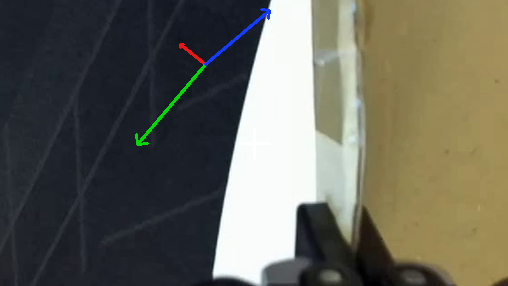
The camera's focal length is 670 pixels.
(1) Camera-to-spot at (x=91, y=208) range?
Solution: About 1.29 m.
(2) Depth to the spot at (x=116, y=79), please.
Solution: It's about 1.22 m away.
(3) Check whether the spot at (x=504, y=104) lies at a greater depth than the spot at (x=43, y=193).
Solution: No
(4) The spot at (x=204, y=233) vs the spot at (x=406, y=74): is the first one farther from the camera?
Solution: Yes
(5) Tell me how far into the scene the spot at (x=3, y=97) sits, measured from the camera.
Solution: That's 1.31 m.
